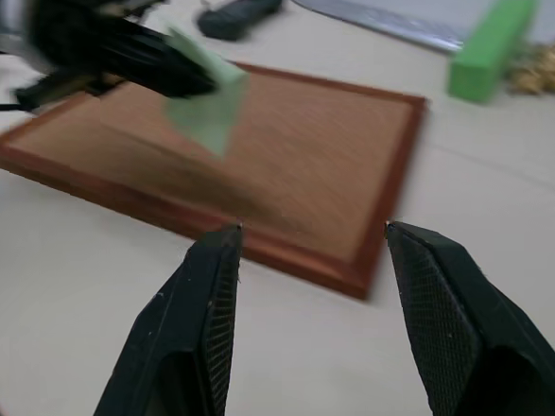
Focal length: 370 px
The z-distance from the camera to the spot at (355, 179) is 31.6 centimetres.
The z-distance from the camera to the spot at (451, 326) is 6.5 centimetres.
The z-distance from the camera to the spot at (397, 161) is 33.4 centimetres.
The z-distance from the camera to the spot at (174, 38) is 22.0 centimetres.
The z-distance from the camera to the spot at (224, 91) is 23.5 centimetres.
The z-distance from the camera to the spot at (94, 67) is 23.0 centimetres.
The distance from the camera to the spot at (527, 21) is 44.8 centimetres.
